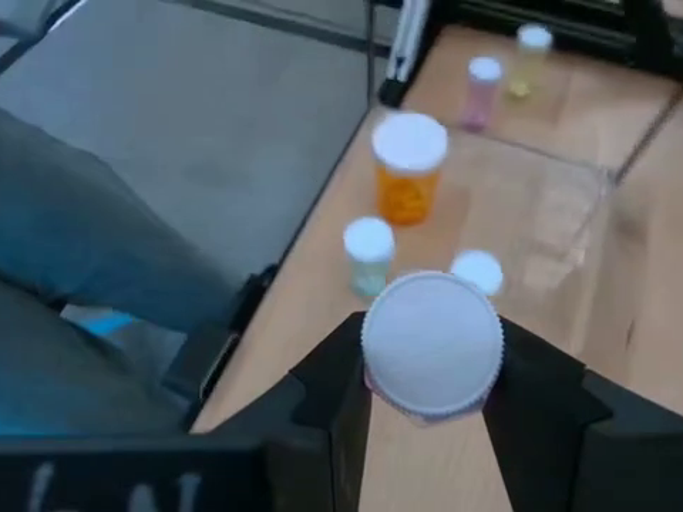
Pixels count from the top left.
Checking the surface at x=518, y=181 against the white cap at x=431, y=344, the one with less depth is the white cap at x=431, y=344.
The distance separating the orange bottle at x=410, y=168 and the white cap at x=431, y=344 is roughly 7.7 in.
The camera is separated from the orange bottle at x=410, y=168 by 10.4 in.
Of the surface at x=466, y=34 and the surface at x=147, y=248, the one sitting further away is the surface at x=147, y=248.
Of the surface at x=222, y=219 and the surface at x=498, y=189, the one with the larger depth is the surface at x=222, y=219.
